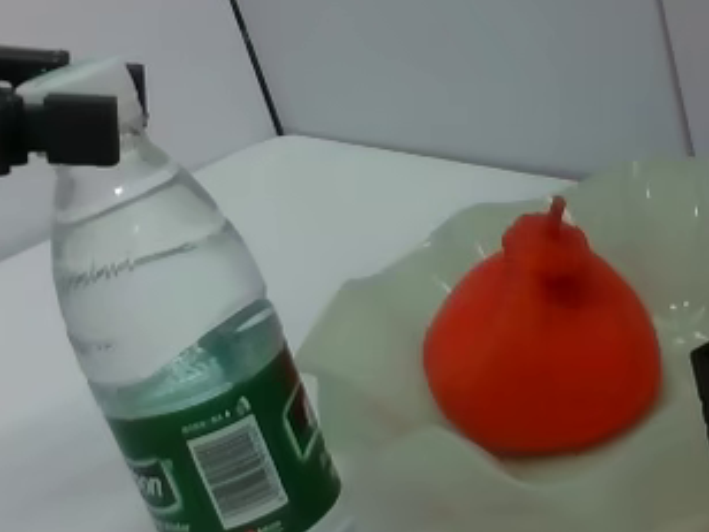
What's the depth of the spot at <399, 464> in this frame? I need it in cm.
45.4 centimeters
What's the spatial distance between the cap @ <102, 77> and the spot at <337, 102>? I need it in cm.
51.9 centimeters
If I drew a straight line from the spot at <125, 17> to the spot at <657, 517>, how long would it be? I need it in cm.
59.8 centimeters
